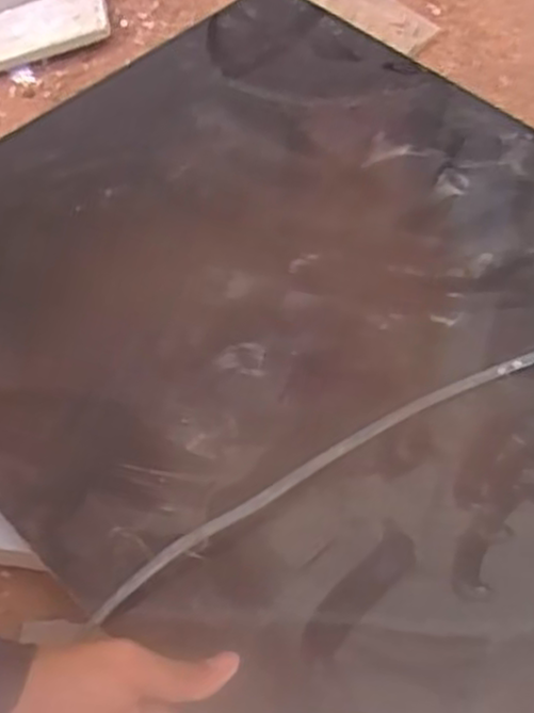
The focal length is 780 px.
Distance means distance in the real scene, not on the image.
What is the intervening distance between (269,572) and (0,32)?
659 mm

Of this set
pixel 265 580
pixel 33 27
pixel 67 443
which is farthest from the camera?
pixel 33 27

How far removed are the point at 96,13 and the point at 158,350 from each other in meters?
0.436

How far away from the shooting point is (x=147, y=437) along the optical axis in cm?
49.1

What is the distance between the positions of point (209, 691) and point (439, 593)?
130mm

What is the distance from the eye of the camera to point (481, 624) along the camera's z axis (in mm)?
392

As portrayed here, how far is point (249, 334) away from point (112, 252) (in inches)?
5.21

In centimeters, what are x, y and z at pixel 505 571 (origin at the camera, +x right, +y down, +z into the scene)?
(13.2, 12.0, 40.9)

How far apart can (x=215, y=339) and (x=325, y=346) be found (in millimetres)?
73

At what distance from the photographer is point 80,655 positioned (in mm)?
368

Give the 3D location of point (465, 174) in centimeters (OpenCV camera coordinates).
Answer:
(15.3, -13.6, 59.0)

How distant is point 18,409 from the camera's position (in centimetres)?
52.0

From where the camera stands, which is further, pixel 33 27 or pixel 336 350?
pixel 33 27

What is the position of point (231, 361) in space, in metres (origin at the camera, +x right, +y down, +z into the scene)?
(-0.020, 0.006, 0.515)

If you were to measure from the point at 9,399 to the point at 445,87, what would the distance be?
1.368ft

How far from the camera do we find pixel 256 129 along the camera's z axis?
65.3 centimetres

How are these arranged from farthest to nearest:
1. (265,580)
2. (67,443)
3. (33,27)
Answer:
(33,27) > (67,443) > (265,580)

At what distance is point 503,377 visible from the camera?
1.572ft

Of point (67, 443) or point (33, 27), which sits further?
point (33, 27)

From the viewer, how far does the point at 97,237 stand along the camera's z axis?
599mm

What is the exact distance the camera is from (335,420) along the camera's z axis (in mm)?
475

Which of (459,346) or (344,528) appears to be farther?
(459,346)

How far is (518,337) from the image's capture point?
19.47 inches
